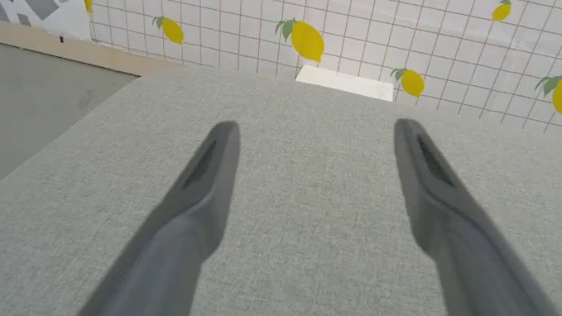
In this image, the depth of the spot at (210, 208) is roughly 89 mm.
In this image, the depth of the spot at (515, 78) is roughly 842 mm.
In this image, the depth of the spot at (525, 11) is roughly 756 mm.
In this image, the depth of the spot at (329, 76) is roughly 931 mm.
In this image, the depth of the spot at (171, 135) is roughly 348 mm.
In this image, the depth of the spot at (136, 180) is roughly 301 mm.
